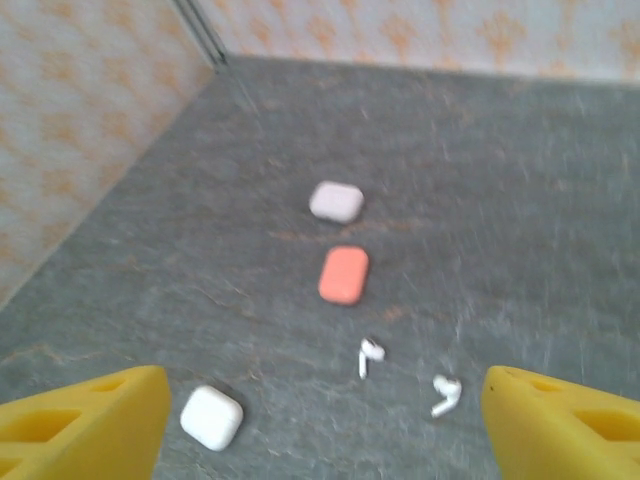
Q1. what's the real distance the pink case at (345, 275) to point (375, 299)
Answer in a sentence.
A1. The distance is about 3.7 cm.

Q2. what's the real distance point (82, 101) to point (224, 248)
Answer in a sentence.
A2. The distance is about 42.3 cm.

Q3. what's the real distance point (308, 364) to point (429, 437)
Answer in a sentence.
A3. The distance is about 12.3 cm.

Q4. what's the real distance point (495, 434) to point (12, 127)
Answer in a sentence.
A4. The distance is about 76.6 cm.

